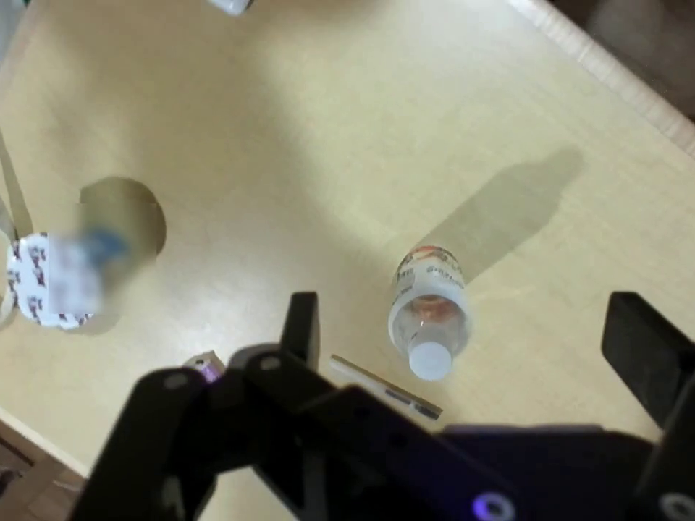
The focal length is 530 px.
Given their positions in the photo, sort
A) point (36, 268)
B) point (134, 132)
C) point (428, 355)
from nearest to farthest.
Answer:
point (428, 355), point (36, 268), point (134, 132)

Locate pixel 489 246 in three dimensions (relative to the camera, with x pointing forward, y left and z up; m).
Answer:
(0.543, -0.146, 0.015)

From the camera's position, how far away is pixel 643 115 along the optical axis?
1.600 ft

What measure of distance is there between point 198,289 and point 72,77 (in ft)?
0.831

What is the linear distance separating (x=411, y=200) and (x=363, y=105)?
0.346 feet

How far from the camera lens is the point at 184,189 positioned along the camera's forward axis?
22.55 inches

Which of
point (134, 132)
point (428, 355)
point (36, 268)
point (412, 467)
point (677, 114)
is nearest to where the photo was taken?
point (412, 467)

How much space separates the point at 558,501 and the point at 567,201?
0.486m

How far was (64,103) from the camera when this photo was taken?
0.568 m

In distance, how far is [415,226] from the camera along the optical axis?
0.548 m

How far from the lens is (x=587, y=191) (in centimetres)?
51.3

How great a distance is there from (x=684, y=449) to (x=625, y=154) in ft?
1.597

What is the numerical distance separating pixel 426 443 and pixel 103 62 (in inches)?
22.90

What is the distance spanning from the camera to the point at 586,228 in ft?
1.717

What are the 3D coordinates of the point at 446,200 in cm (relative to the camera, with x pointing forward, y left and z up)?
(53.6, -10.1, 6.1)

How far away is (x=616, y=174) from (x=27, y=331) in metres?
0.678

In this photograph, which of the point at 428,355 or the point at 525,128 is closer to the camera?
the point at 428,355

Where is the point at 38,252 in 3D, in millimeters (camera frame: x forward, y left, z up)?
(520, 295, 8)

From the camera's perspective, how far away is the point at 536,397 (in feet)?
1.906

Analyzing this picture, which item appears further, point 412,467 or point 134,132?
point 134,132

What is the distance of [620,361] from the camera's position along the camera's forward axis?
0.151 metres

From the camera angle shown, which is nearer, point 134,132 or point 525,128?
point 525,128

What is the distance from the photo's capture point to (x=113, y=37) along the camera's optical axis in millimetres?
542
